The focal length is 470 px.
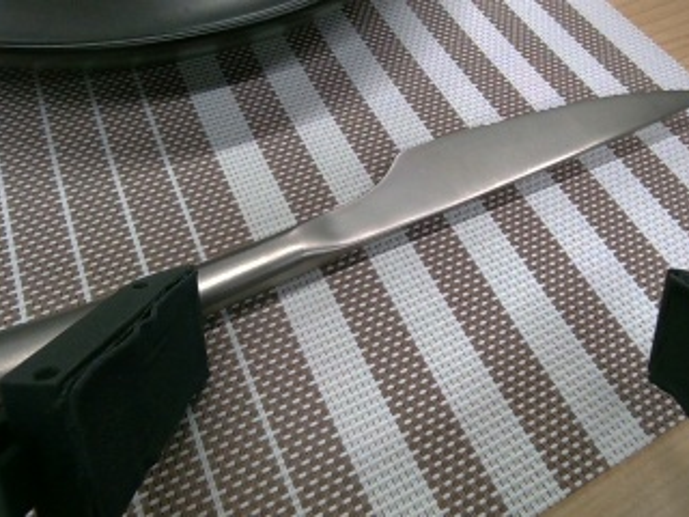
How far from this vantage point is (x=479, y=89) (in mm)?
140

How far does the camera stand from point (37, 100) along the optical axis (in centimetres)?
13.6

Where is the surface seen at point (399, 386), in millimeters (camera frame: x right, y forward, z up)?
(12, 97, -27)

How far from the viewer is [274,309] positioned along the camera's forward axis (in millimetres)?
105

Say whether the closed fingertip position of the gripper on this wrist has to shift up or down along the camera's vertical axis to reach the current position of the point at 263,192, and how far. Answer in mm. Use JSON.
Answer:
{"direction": "up", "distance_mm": 24}

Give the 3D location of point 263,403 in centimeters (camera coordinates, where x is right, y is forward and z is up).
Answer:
(-1.6, 9.6, -2.9)

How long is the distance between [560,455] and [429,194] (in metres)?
0.06

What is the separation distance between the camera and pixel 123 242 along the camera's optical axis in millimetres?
114

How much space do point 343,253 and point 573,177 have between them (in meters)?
0.07

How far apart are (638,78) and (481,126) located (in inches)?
2.59

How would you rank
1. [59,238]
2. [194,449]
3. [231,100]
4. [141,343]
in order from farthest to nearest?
[231,100] → [59,238] → [194,449] → [141,343]

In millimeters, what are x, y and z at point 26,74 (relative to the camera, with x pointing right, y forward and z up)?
(-90, 141, 53)

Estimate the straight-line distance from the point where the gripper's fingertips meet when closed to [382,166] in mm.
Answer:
35

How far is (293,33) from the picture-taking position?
0.15 m

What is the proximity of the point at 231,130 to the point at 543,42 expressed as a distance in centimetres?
10.7

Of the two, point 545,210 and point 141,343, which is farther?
point 545,210

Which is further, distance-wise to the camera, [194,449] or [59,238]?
[59,238]

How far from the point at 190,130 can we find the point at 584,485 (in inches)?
5.00

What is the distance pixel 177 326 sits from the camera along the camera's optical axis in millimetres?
78

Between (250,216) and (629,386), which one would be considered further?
(250,216)

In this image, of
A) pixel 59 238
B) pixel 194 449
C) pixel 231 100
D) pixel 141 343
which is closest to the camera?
pixel 141 343

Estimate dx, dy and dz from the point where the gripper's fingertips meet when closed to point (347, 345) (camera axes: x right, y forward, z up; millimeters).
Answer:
(-18, -11, -11)

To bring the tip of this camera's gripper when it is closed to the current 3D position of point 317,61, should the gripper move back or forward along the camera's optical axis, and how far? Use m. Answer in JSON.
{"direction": "forward", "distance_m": 0.033}

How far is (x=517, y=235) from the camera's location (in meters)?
0.12

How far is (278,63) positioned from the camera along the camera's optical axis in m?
0.14

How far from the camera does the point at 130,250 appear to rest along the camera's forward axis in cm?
11.3
